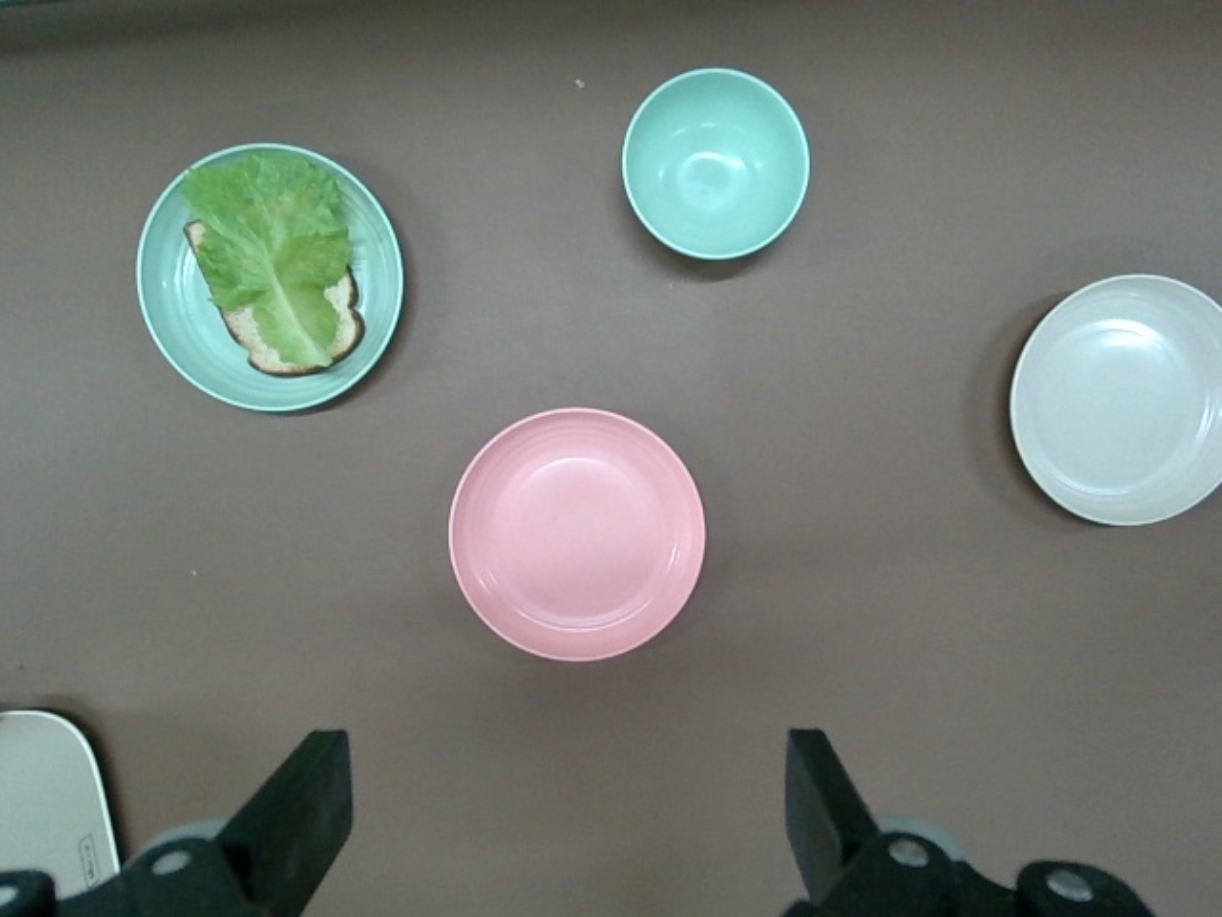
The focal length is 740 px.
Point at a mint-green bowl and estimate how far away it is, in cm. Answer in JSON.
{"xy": [715, 163], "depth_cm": 56.5}
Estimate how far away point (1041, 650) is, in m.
0.605
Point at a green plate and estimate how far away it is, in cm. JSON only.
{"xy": [375, 256], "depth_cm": 56.7}
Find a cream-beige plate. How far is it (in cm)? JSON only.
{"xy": [1119, 398], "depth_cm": 57.7}
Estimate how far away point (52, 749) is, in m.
0.578
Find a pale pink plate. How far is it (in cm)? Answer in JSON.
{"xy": [575, 533], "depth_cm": 58.4}
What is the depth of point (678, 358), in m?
0.585
